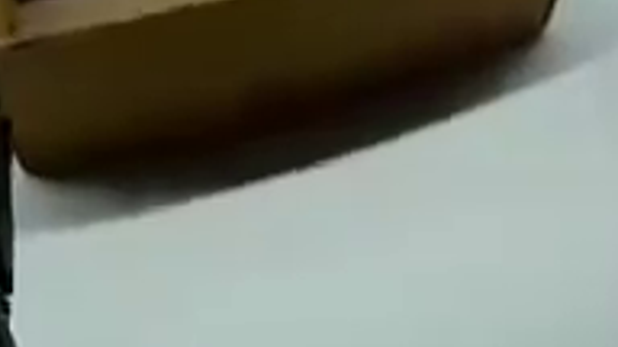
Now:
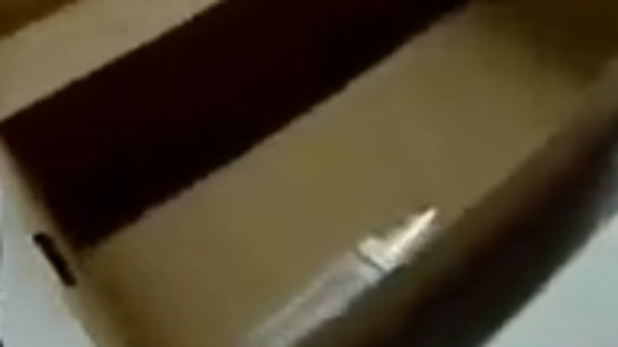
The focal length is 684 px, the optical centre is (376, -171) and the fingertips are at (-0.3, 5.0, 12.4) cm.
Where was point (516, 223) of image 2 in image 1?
[380, 67]
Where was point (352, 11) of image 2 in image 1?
out of view
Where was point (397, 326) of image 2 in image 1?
[237, 104]
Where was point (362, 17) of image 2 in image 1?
out of view
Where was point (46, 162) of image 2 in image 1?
out of view
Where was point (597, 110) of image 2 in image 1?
out of view
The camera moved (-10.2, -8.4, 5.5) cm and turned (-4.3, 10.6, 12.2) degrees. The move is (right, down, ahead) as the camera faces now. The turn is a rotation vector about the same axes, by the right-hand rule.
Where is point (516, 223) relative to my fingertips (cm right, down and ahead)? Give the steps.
In image 1: (380, 67)
Lens distortion: too large to triangulate
Estimated depth ≈ 26.9 cm
Right of the camera ≈ 6.4 cm
Down from the camera ≈ 18.0 cm
From the fingertips = (right, down, depth) − fingertips = (6.4, 18.0, 26.9) − (-0.3, 5.0, 12.4) = (6.7, 13.0, 14.5) cm
Between the fingers? no
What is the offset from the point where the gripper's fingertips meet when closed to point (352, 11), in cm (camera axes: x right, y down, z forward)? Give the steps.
In image 1: out of view, so can't triangulate
Estimated depth ≈ 37.0 cm
Right of the camera ≈ -1.3 cm
Down from the camera ≈ 10.1 cm
From the fingertips = (right, down, depth) − fingertips = (-1.3, 10.1, 37.0) − (-0.3, 5.0, 12.4) = (-1.0, 5.1, 24.6) cm
Between the fingers? no
